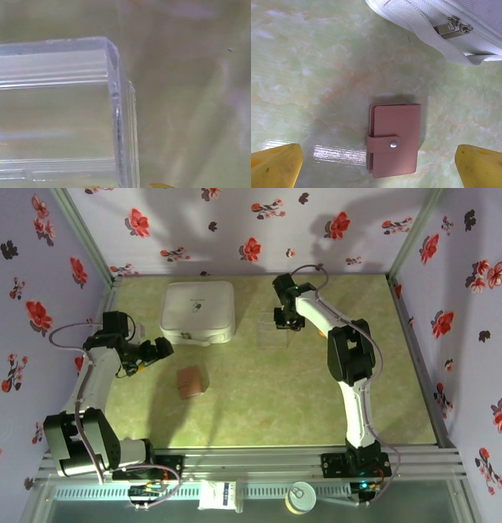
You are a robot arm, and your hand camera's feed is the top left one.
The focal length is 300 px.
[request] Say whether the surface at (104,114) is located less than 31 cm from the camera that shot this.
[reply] yes
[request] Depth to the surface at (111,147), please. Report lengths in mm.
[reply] Depth: 135 mm.
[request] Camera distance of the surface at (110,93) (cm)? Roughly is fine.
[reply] 13 cm from the camera.
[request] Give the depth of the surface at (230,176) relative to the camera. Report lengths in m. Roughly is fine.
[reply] About 0.14 m from the camera.
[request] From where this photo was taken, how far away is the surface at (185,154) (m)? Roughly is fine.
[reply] 0.14 m or so.
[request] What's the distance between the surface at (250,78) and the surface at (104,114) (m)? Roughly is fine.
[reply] 0.06 m or so.
